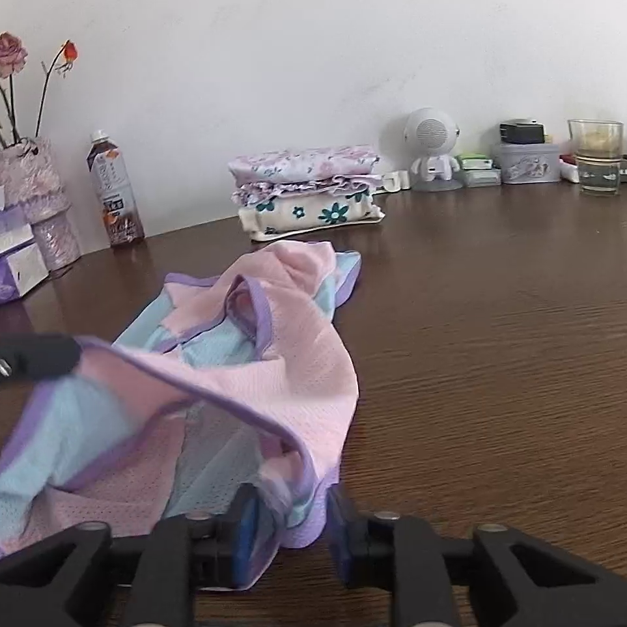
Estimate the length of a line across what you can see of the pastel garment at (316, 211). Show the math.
Actual size ≈ 16.2 cm
Edges: (241, 224), (372, 202)
Apparent size = sqrt((372 - 241)^2 + (224 - 202)^2) = 133 px
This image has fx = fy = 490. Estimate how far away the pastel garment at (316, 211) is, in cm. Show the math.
Distance = focal length * actual size / apparent size = 490 * 16.2 / 133 = 59.7 cm
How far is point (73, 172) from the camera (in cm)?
78.0
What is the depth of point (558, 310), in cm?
30.0
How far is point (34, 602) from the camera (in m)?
0.06
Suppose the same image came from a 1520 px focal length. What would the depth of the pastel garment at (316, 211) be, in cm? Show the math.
Distance = focal length * actual size / apparent size = 1520 * 16.2 / 133 = 185.1 cm
